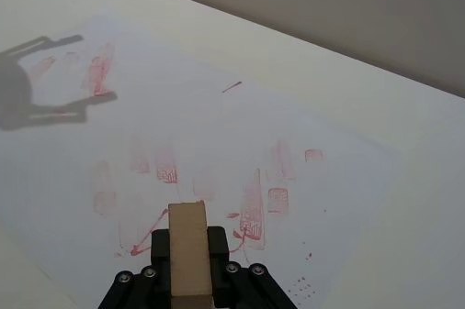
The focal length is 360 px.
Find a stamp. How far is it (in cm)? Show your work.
Location: (188, 252)
Opposite edges: (169, 258), (209, 256)
Size in pixels = sqrt((209 - 169)^2 + (258 - 256)^2) = 40 px
Physical size: about 1.7 cm
Distance from the camera = focal length * physical size / size in pixels = 360 * 1.7 / 40 = 15.3 cm
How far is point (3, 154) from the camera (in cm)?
24.4
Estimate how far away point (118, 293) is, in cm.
13.5
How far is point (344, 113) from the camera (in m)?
0.281
